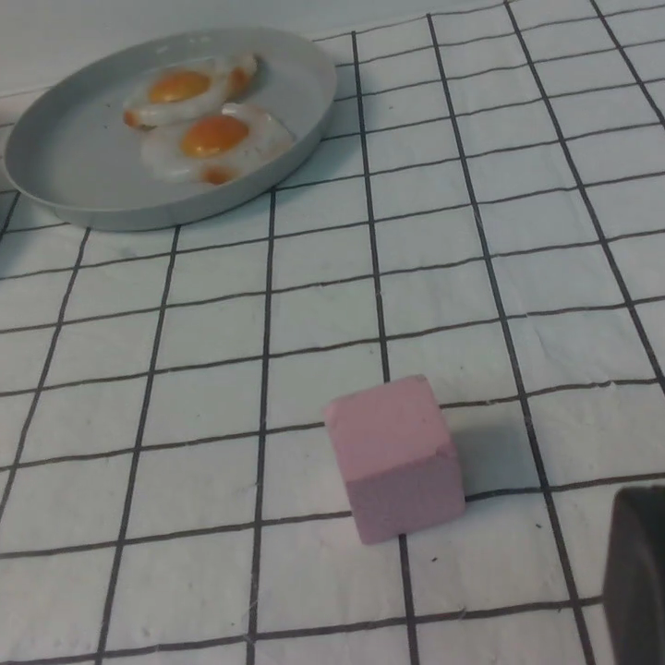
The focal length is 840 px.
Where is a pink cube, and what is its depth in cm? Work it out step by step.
Location: (385, 421)
Endpoints: (375, 387), (418, 529)
Apparent size = √((418 - 375)² + (529 - 387)²) = 148 px
True size ≈ 4.7 cm
Distance from the camera = focal length · true size / apparent size = 840 · 4.7 / 148 = 26.7 cm
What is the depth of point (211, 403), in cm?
32.4
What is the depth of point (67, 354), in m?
0.36
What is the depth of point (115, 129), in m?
0.48
